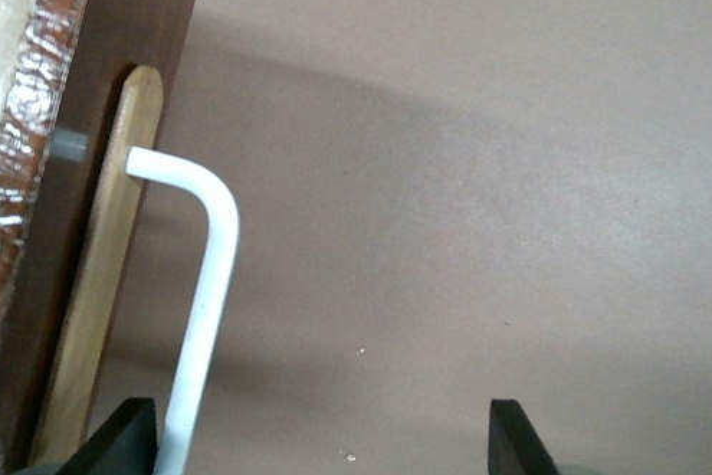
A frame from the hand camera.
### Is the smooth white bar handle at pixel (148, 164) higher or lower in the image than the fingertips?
higher

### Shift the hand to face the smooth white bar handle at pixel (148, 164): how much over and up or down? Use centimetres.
4.3 cm to the left, then 7.7 cm up

